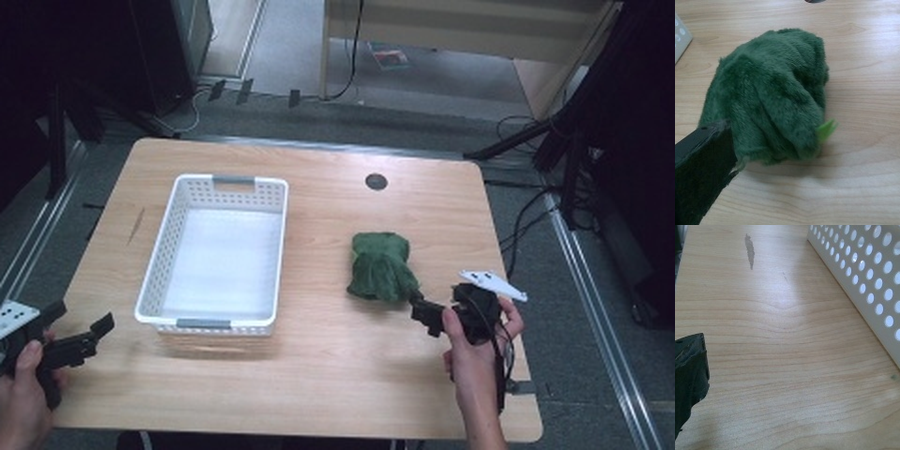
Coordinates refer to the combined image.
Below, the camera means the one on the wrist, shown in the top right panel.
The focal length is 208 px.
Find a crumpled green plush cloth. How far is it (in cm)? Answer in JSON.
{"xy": [774, 95], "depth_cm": 14.4}
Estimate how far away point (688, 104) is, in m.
0.256
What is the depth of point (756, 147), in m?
0.142
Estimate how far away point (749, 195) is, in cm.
18.3
